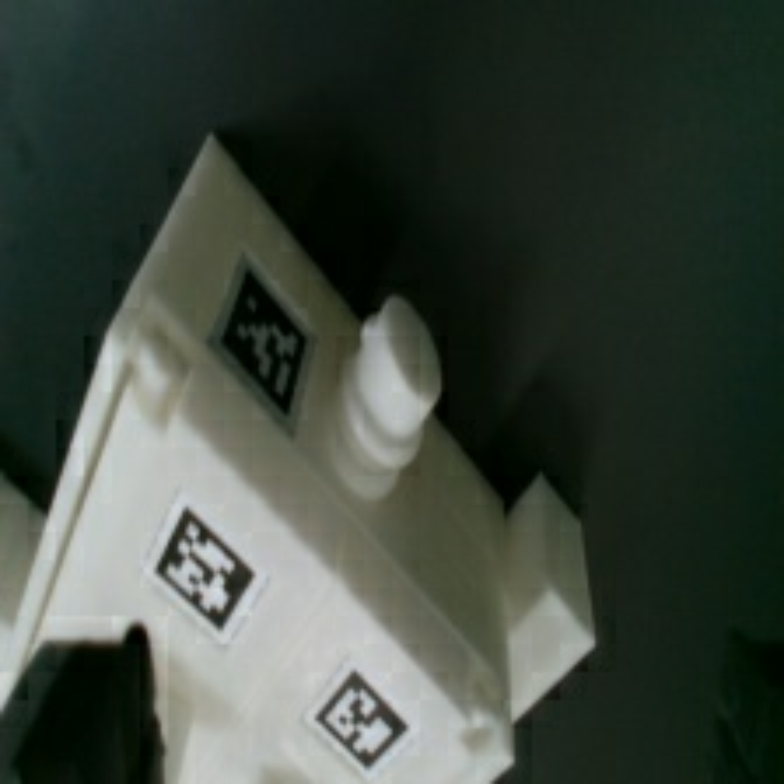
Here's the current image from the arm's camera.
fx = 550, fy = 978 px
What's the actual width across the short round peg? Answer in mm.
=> 24 millimeters
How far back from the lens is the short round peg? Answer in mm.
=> 140 millimeters
